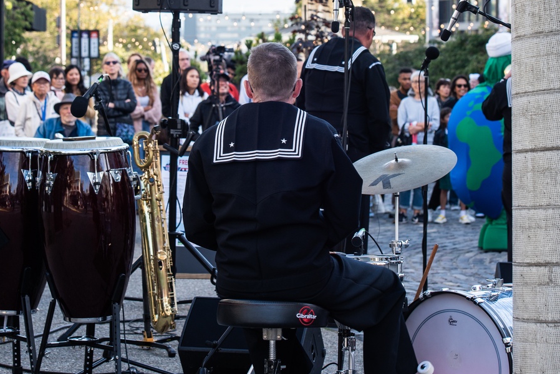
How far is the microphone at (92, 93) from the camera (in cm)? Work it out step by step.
Edge pixels: (105, 74), (105, 124)
Real size across the view ≈ 27.2 cm
Apparent size = 124 - 74 = 50 px
Focal length ≈ 1080 px
Depth = focal length · real size / apparent size = 1080 · 27.2 / 50 = 587.5 cm
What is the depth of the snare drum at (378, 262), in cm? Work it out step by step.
Edge pixels: (345, 254), (403, 278)
Real size across the view ≈ 29.3 cm
Apparent size = √((403 - 345)² + (278 - 254)²) = 63 px
Depth = focal length · real size / apparent size = 1080 · 29.3 / 63 = 502.3 cm
